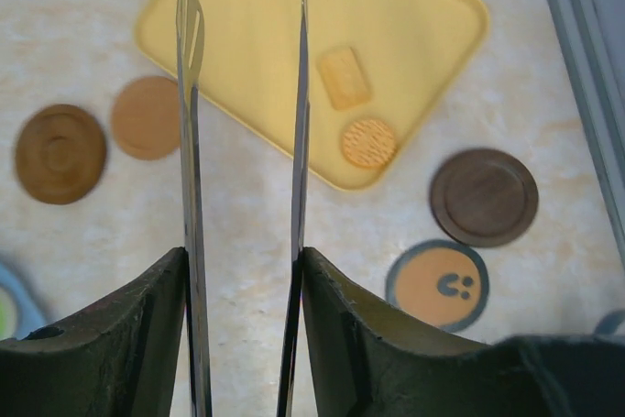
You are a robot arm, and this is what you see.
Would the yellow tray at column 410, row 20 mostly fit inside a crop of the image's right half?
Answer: Yes.
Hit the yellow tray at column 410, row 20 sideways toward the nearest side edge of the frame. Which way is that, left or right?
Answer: Right.
